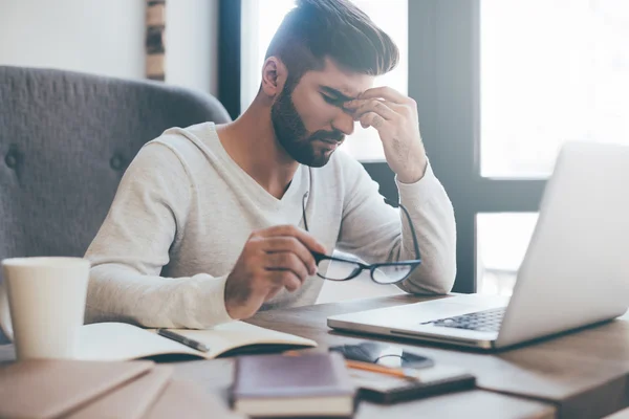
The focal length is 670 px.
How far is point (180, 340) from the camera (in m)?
0.808
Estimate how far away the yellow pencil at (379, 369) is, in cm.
66.6
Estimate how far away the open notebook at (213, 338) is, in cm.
80.0
